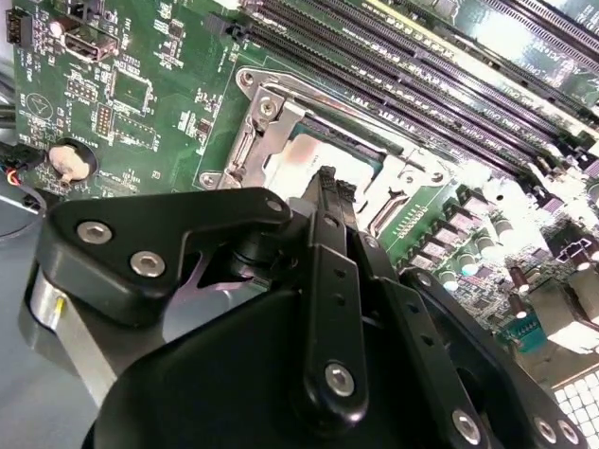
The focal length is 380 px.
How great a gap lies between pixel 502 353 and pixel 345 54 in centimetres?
11.3

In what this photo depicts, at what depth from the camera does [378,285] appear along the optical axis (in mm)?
99

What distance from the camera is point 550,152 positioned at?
0.502ft

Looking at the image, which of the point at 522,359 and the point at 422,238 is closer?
the point at 422,238

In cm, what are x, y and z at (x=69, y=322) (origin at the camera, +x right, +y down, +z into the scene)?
(-4.4, 1.9, 7.1)

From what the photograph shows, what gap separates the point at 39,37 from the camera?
154mm

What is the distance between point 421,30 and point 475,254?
0.12 m

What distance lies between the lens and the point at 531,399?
8.5 centimetres

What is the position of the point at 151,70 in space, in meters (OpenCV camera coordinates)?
(-0.062, -0.065, 0.157)

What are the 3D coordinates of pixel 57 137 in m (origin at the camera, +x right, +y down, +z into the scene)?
(-0.120, -0.043, 0.183)

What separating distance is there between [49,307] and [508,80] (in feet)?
0.53

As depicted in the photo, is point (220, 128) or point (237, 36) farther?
point (220, 128)

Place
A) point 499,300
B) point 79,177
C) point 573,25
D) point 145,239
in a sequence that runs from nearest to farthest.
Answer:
point 145,239 < point 573,25 < point 79,177 < point 499,300

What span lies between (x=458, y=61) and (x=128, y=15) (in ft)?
0.42

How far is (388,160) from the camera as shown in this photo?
163mm

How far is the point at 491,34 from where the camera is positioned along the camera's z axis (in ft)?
0.43

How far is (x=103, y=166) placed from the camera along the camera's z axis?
191 millimetres

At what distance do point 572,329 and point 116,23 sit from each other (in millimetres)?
245

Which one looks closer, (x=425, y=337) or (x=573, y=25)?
(x=425, y=337)

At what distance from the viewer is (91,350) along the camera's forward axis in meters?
0.07

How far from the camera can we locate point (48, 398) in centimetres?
15.2

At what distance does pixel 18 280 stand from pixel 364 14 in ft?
0.63

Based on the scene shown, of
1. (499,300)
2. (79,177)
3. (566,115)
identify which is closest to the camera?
(566,115)
